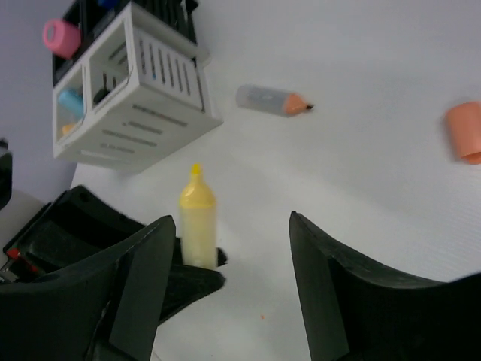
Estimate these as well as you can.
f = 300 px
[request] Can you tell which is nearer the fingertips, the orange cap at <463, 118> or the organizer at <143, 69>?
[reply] The orange cap.
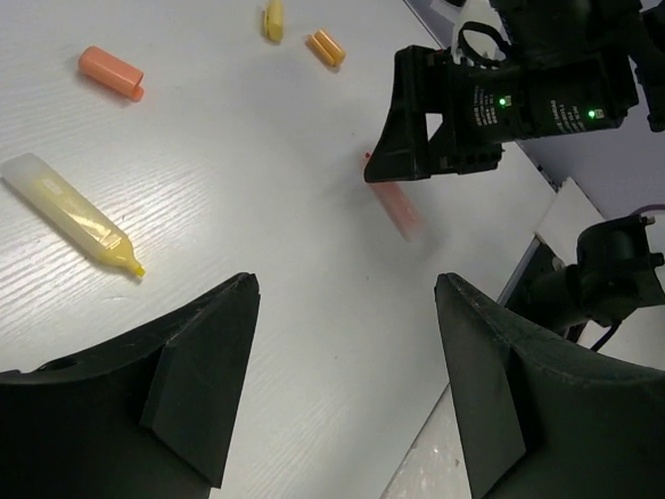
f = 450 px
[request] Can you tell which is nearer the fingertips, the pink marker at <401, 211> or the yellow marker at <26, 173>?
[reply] The yellow marker.
